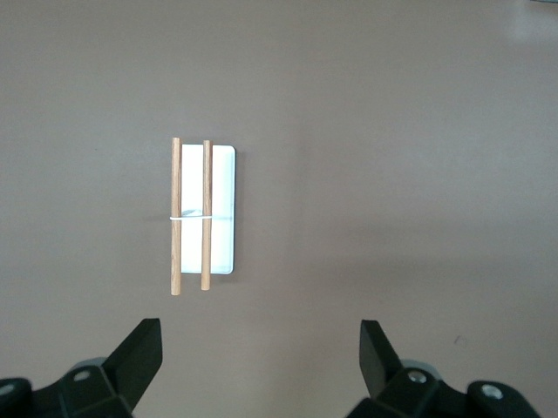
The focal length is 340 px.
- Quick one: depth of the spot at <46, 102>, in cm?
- That's 62.1 cm.
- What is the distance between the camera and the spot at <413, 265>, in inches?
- About 25.6 in.
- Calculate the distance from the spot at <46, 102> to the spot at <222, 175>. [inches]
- ~13.9 in
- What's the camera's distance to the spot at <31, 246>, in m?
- Maybe 0.640 m.
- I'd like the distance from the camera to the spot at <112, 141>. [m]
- 0.628 m or so.
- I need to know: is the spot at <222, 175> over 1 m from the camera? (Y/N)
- N
